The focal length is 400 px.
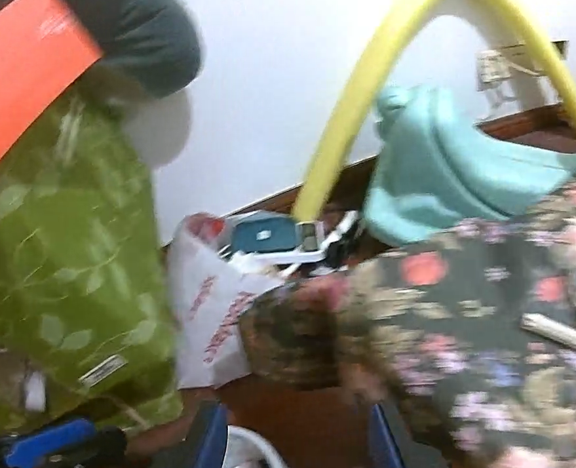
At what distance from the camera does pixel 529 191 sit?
24.62 inches

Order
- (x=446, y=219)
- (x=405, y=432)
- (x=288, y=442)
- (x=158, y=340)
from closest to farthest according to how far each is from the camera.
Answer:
(x=405, y=432) < (x=158, y=340) < (x=288, y=442) < (x=446, y=219)

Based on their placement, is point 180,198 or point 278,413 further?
point 180,198

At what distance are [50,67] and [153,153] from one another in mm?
532

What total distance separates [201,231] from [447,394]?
58.3cm

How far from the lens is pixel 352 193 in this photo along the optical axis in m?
0.962

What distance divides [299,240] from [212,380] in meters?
0.337

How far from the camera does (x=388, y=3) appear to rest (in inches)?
27.02

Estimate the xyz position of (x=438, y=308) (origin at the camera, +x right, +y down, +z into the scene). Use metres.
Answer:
(0.089, 0.041, 0.223)

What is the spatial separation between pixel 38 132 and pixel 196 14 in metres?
0.391

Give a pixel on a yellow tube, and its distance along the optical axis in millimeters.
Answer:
(392, 35), 693 millimeters

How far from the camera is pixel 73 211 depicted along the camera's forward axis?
351 millimetres

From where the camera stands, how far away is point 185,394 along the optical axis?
758 mm

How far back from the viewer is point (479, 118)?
3.104 feet

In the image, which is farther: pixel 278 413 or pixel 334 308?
pixel 278 413

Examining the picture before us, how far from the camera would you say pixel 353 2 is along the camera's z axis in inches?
26.51

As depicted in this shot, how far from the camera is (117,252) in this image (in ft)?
1.326

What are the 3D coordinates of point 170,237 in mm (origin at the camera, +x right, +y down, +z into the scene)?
(-275, 3, 929)
